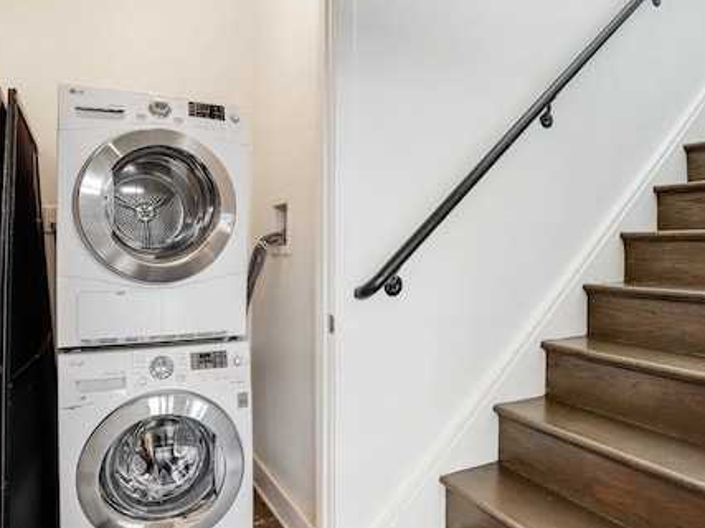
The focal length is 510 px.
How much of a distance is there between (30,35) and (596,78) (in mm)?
2687

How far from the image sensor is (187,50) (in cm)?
290

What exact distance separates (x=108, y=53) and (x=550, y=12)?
7.25 feet

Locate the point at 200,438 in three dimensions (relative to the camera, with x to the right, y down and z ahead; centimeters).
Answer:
(-55, 63, 189)

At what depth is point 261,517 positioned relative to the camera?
2407 mm

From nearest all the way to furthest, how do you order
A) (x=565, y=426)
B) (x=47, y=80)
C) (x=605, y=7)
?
(x=565, y=426), (x=605, y=7), (x=47, y=80)

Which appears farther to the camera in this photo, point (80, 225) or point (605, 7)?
point (605, 7)

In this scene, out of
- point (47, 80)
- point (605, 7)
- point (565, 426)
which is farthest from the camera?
point (47, 80)

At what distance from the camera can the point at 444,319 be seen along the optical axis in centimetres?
180

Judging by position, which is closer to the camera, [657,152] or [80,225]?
[80,225]

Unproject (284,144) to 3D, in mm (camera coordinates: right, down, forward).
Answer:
(-318, -571, 2439)

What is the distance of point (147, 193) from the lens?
76.3 inches

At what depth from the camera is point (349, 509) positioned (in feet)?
5.47

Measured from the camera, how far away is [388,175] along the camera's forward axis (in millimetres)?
1703

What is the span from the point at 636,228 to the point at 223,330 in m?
1.79

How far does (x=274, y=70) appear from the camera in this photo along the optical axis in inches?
103

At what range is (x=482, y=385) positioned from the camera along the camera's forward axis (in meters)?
1.86

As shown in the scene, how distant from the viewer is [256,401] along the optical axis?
9.51ft

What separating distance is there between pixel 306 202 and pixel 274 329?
2.47ft

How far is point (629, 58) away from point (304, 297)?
176 cm

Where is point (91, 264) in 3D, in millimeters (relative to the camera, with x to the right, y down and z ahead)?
(-874, 2, 1751)

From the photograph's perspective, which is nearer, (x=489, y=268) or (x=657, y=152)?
(x=489, y=268)

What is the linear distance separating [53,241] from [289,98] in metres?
1.43
